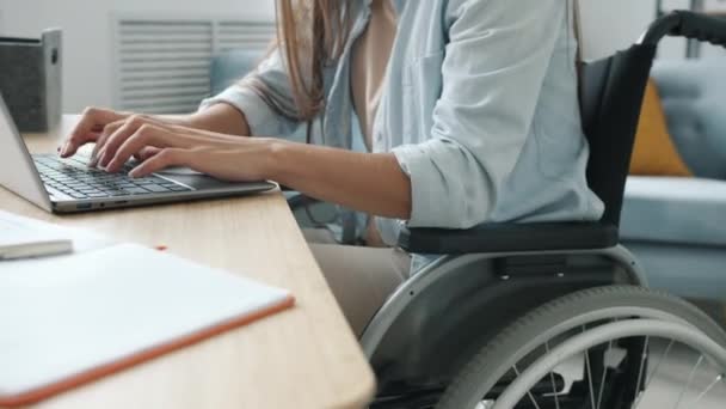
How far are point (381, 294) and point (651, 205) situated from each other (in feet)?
4.28

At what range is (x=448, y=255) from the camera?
0.80m

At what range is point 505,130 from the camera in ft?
2.62

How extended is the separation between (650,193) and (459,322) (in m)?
1.37

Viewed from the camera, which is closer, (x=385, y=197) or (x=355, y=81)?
(x=385, y=197)

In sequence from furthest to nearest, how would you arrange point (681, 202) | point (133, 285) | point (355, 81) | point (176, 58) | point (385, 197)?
1. point (176, 58)
2. point (681, 202)
3. point (355, 81)
4. point (385, 197)
5. point (133, 285)

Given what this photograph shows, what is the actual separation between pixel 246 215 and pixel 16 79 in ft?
2.55

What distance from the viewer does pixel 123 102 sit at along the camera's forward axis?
2.76m

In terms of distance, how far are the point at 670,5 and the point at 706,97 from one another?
95 cm

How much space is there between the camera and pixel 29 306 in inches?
16.9

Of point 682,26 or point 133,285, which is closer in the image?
point 133,285

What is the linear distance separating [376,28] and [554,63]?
0.35 metres

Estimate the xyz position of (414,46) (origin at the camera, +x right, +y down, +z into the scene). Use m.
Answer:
(0.06, -0.19, 0.95)

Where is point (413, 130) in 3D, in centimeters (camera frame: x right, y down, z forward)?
(6, -9, 99)

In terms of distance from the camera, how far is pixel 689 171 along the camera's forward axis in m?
2.46

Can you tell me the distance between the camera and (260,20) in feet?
9.93

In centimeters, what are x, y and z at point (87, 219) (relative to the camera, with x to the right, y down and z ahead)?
(-24, 1, 67)

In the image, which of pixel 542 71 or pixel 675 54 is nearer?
pixel 542 71

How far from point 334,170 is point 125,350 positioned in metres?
0.42

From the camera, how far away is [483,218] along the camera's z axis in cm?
80

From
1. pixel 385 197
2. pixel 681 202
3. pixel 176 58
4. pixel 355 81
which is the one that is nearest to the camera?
pixel 385 197

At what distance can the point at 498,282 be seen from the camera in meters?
0.84

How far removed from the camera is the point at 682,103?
99.5 inches
